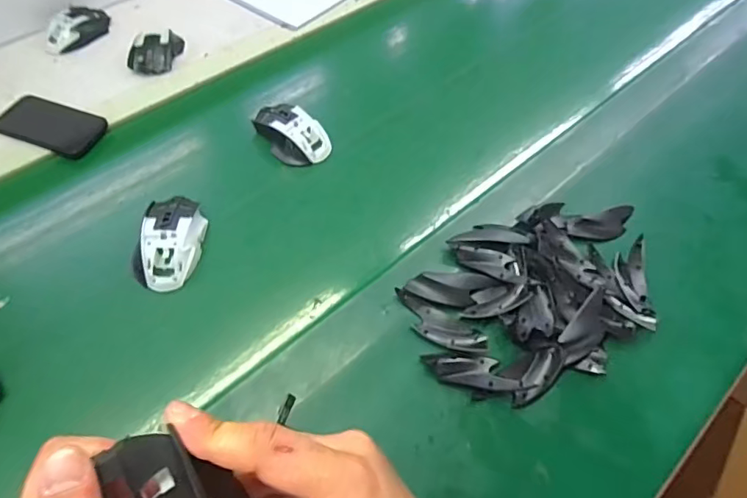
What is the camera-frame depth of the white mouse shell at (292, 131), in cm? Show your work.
Opposite edges: (271, 105), (316, 164)
Physical span parallel to the image plane ≈ 10.1 cm
Span in pixels = √((316 − 271)² + (164 − 105)²) = 74 px
Focal length ≈ 490 px
Distance = focal length × physical span / span in pixels = 490 × 10.1 / 74 = 66.9 cm
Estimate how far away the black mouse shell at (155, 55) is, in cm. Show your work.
Opposite edges: (128, 52), (183, 52)
Physical span parallel to the image plane ≈ 8.5 cm
Span in pixels = 183 − 128 = 55 px
Distance = focal length × physical span / span in pixels = 490 × 8.5 / 55 = 75.7 cm
